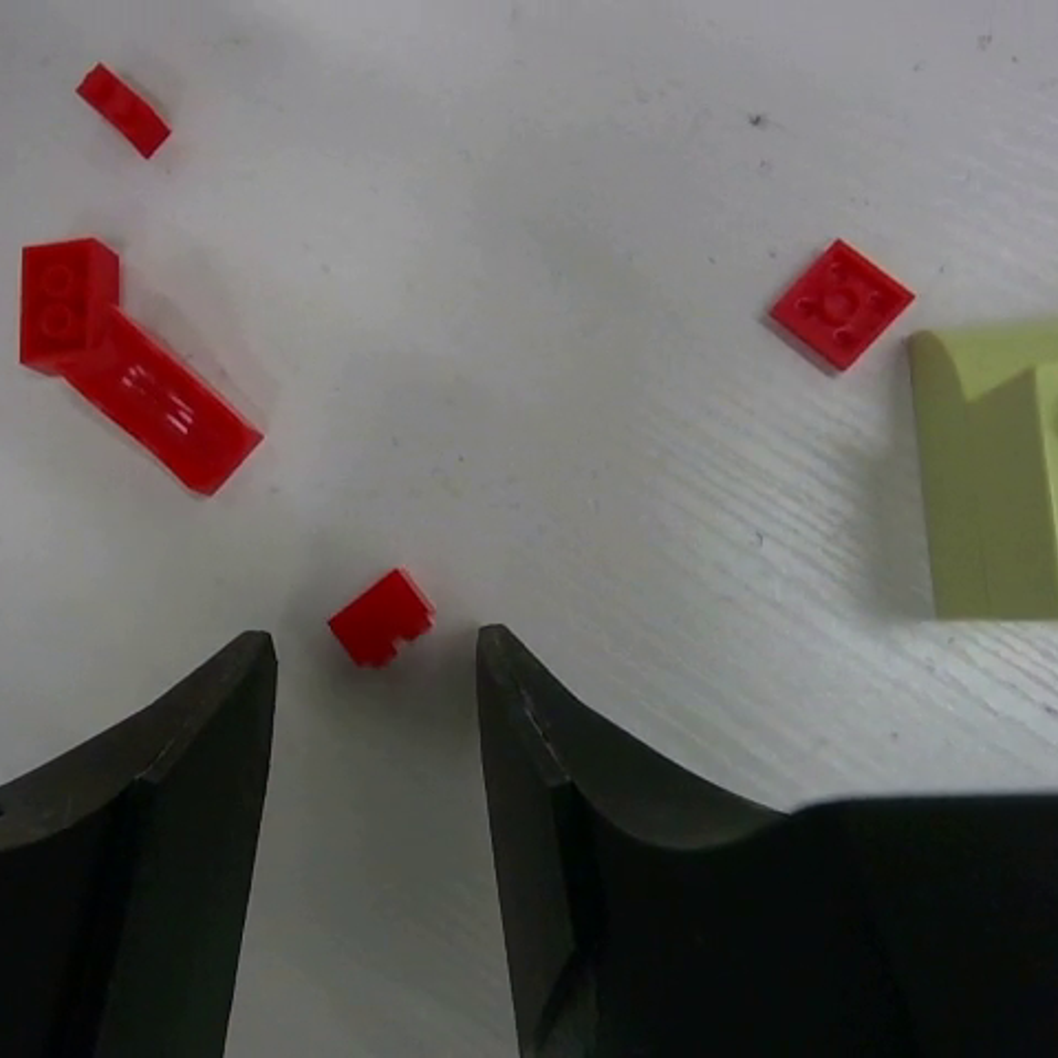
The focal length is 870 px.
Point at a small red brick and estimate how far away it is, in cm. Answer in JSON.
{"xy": [382, 620], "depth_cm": 15.3}
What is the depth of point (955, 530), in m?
0.129
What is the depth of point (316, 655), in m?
0.159
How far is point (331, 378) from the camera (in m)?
0.163
